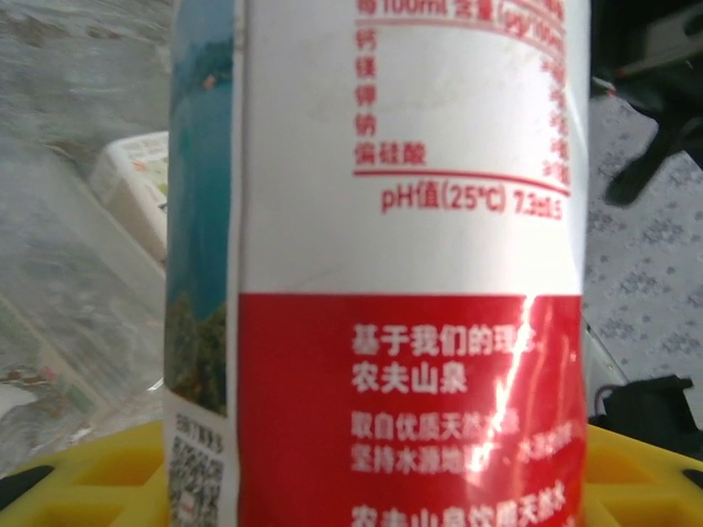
[request] Can you see a red-and-white label?
[reply] yes
[request] For the log: distance between the surface at (517,92) and the surface at (40,181)? Reply in plain English.
[reply] Straight line: 27.9 centimetres.
